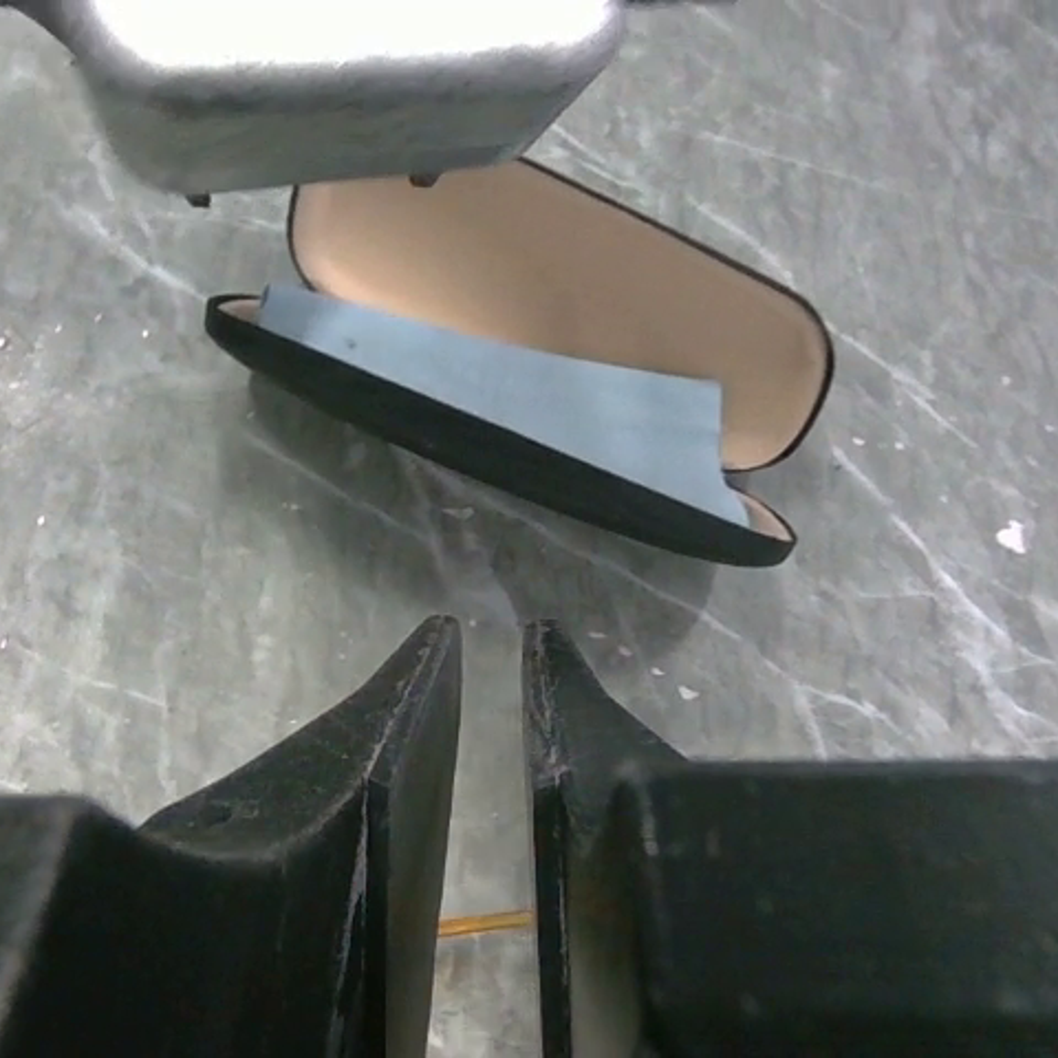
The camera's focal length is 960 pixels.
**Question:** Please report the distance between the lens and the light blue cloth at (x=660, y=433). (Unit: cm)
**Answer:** 27.8 cm, roughly.

